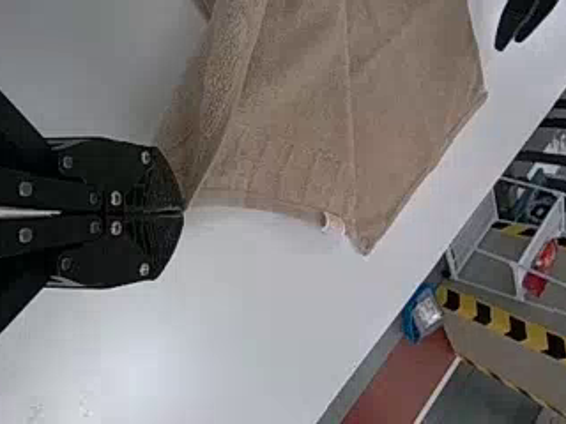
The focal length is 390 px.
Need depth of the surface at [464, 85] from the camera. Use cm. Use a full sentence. The estimated depth of the surface at [464, 85] from the camera is 53.0 cm.
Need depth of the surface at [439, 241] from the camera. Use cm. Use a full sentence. The estimated depth of the surface at [439, 241] from the camera is 59.0 cm.
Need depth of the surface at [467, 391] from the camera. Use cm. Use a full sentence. The estimated depth of the surface at [467, 391] from the camera is 321.5 cm.
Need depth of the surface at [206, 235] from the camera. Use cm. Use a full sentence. The estimated depth of the surface at [206, 235] from the camera is 35.6 cm.
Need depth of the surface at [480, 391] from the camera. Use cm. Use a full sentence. The estimated depth of the surface at [480, 391] from the camera is 341.0 cm.
